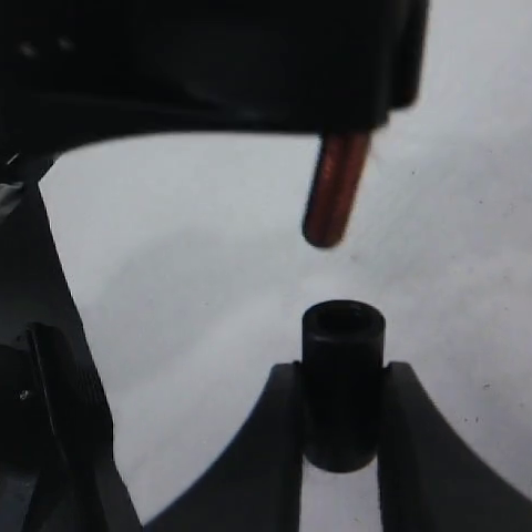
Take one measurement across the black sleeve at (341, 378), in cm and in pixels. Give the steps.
Physical size ≈ 3.6 cm
Opposite edges: (339, 472), (344, 301)
Apparent size = √((344 − 339)² + (472 − 301)²) = 171 px
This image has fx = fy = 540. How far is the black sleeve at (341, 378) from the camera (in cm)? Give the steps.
Distance from the camera = focal length × physical size ÷ apparent size = 540 × 3.6 ÷ 171 = 11.4 cm
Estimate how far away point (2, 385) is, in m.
0.43
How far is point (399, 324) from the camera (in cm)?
29.4
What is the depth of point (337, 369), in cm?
10.5
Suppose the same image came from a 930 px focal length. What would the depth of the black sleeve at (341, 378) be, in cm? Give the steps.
Distance from the camera = focal length × physical size ÷ apparent size = 930 × 3.6 ÷ 171 = 19.6 cm
